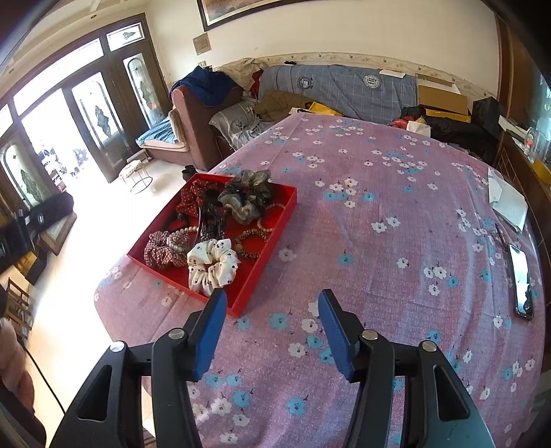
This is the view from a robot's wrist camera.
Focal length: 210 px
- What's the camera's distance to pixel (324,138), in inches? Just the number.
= 21.7
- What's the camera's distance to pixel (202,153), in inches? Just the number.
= 71.6
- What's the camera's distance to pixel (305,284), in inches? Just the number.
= 11.2
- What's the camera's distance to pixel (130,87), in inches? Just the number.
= 84.2
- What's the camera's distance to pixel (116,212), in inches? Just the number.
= 77.7
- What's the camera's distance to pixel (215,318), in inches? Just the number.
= 3.7
